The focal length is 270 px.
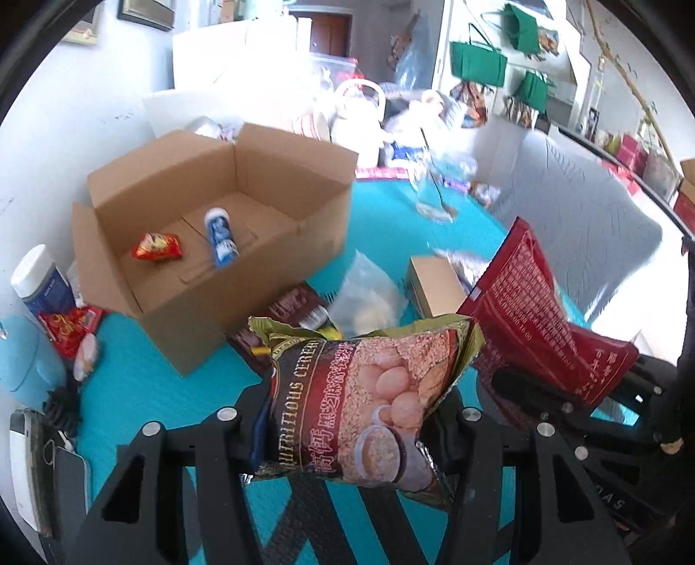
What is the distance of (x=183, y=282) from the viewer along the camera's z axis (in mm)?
259

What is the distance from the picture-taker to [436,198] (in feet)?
1.221

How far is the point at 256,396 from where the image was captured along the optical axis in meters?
0.084

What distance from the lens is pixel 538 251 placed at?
109mm

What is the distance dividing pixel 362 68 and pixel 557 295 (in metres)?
3.681

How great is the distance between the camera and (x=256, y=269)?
20.0 centimetres

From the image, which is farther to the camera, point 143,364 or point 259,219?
point 259,219

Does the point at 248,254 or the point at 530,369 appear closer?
the point at 530,369

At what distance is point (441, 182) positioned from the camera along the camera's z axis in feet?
1.142

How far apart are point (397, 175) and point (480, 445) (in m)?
0.509

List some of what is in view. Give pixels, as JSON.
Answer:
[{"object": "open box", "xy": [208, 243]}]

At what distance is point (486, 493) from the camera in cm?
4.3

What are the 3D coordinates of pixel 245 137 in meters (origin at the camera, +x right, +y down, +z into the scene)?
(-0.150, -0.232, 0.329)

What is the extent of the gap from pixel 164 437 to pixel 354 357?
0.226 feet

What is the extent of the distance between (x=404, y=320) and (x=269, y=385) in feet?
0.609

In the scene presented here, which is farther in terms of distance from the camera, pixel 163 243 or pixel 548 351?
pixel 163 243

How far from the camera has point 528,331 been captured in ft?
0.365

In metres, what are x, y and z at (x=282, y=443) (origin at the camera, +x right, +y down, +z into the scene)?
(-0.020, 0.047, 0.074)
